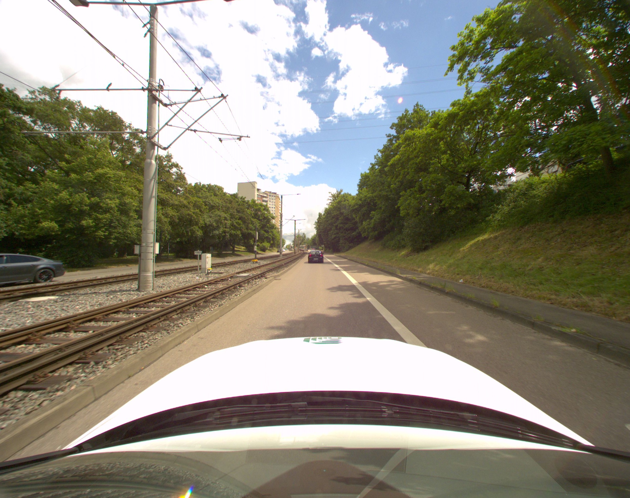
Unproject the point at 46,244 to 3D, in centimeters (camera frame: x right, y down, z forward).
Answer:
(-3935, -49, 3397)

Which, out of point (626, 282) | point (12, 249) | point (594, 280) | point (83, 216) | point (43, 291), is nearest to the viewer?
point (626, 282)

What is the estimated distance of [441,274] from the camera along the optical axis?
1099 cm

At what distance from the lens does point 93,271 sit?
16.1 m

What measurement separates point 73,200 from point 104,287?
1103 cm

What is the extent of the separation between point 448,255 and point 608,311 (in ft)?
29.8

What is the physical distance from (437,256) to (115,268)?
23.4 metres

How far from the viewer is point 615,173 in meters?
9.57

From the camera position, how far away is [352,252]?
155 feet

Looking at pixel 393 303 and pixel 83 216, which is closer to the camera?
pixel 393 303

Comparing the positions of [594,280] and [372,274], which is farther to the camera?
[372,274]

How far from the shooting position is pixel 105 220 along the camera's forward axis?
16449 millimetres

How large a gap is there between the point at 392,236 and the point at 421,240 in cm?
1033

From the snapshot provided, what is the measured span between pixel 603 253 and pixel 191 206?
3078cm

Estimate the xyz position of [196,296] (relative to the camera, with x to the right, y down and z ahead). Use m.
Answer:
(-4.10, 1.61, 7.87)

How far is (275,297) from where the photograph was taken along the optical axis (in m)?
7.55

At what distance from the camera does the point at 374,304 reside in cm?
658

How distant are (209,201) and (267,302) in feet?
100

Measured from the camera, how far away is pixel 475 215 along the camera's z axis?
15.6 m

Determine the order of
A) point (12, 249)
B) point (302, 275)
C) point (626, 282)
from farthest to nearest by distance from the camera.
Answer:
point (12, 249)
point (302, 275)
point (626, 282)

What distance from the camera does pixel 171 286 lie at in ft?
31.7

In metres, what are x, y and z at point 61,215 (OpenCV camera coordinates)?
(-17.83, -2.22, 16.30)

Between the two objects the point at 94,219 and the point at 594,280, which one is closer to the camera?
the point at 594,280
